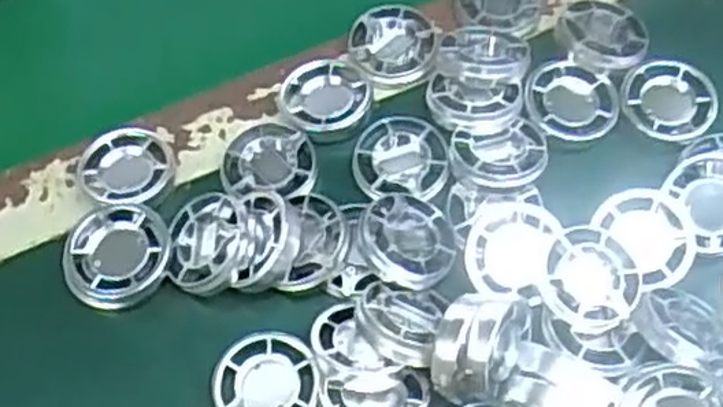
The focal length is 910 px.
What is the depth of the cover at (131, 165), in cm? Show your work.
Opposite edges: (76, 167), (176, 167)
Physical size ≈ 4.2 cm
Apparent size = 176 - 76 = 100 px
Depth = focal length · physical size / apparent size = 910 · 4.2 / 100 = 38.2 cm
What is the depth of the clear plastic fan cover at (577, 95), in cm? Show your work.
Opposite edges: (525, 100), (618, 100)
Physical size ≈ 3.9 cm
Apparent size = 618 - 525 = 93 px
Depth = focal length · physical size / apparent size = 910 · 3.9 / 93 = 38.2 cm
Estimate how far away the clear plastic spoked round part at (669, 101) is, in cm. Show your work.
Opposite edges: (620, 99), (718, 99)
Physical size ≈ 4.1 cm
Apparent size = 718 - 620 = 98 px
Depth = focal length · physical size / apparent size = 910 · 4.1 / 98 = 38.1 cm
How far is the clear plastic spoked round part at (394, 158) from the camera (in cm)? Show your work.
Opposite edges: (351, 159), (447, 159)
Physical size ≈ 3.9 cm
Apparent size = 447 - 351 = 96 px
Depth = focal length · physical size / apparent size = 910 · 3.9 / 96 = 37.0 cm
